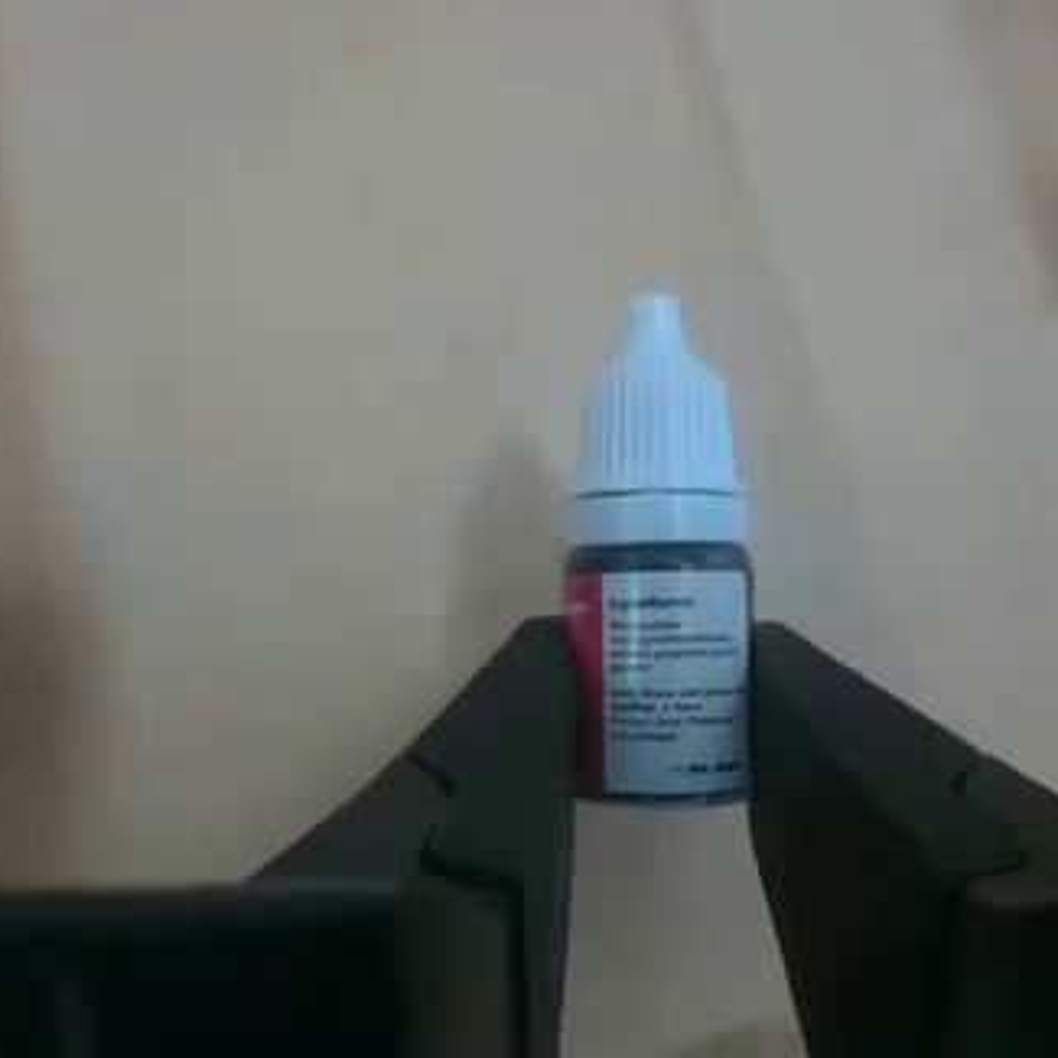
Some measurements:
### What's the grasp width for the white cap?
I'd put it at 1.4 centimetres.

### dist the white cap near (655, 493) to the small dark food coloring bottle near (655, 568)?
It comes to 0.7 centimetres.

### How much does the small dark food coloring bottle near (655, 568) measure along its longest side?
It comes to about 4.8 centimetres.

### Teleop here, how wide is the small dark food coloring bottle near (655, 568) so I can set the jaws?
That'd be about 1.6 centimetres.

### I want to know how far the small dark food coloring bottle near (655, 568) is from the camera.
9.6 centimetres, roughly.

